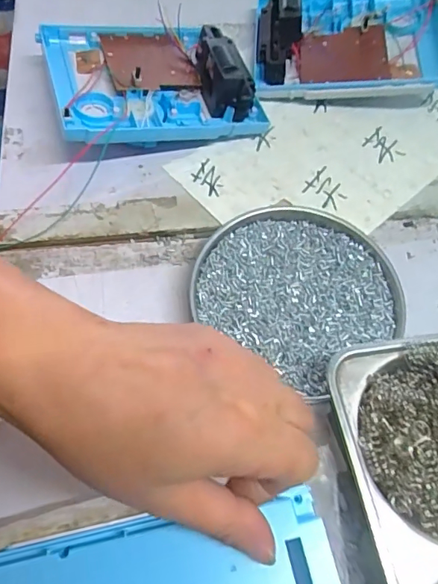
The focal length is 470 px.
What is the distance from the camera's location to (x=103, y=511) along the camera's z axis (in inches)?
9.10

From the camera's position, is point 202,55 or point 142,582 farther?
point 202,55

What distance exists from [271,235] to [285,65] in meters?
0.18

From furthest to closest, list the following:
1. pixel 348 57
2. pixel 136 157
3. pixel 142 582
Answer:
pixel 348 57 → pixel 136 157 → pixel 142 582

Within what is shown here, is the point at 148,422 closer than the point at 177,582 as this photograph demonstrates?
Yes

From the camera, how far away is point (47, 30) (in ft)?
1.23

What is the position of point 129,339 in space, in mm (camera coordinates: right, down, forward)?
(-38, 20, 196)

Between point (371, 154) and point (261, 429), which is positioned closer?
point (261, 429)

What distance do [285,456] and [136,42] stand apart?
0.37 meters

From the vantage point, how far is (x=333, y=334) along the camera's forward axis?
1.024 ft

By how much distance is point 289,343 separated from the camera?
1.018 ft

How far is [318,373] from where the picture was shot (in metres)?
0.30

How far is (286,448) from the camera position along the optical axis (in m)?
0.19

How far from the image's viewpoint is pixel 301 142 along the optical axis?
39.1 cm

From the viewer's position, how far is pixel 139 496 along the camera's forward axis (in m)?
0.18

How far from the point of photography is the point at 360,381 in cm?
27.0

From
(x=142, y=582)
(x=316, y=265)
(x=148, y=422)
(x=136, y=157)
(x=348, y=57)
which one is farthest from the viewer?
(x=348, y=57)

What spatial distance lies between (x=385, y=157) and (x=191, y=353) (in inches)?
10.93

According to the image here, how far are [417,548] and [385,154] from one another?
0.28 metres

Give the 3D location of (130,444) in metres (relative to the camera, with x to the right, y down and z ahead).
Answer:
(-0.033, 0.056, 0.174)

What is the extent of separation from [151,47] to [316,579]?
0.40 meters

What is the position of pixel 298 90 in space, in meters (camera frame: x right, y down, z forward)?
(0.068, -0.171, 0.397)

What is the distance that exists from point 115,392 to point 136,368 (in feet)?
0.04
